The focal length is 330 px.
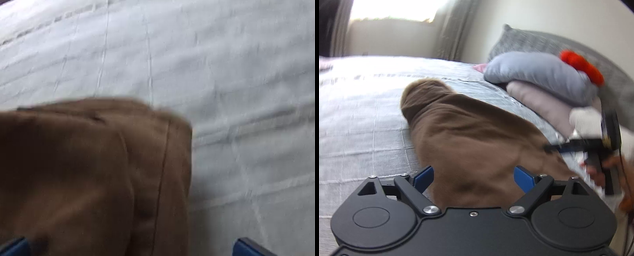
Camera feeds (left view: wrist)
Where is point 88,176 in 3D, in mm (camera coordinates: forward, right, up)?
(150, -32, -22)

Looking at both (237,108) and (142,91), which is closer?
(237,108)

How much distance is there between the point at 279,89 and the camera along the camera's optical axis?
314mm

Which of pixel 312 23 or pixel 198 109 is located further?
pixel 312 23

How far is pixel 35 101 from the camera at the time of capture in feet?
1.465

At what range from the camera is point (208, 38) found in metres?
0.442

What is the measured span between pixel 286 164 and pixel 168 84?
17.7cm

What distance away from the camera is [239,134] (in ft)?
0.929

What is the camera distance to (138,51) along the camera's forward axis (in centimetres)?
47.1

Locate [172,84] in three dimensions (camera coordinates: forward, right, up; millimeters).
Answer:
(374, 17, 50)

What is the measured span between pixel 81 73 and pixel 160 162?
0.333 m

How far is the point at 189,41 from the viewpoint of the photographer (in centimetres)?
44.9

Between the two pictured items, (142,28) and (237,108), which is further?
(142,28)

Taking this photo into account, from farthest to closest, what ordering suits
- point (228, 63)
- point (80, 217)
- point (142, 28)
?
point (142, 28) > point (228, 63) > point (80, 217)

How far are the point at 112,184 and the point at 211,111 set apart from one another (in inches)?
7.52

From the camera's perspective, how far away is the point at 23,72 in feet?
1.782

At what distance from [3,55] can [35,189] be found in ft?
2.042

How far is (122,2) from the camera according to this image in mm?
689

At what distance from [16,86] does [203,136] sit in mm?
359

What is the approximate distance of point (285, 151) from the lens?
25.4 cm

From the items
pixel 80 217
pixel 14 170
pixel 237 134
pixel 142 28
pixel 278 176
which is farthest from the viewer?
pixel 142 28

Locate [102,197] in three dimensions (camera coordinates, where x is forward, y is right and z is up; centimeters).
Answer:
(14.1, -2.4, -3.1)

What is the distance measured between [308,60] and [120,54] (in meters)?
0.266
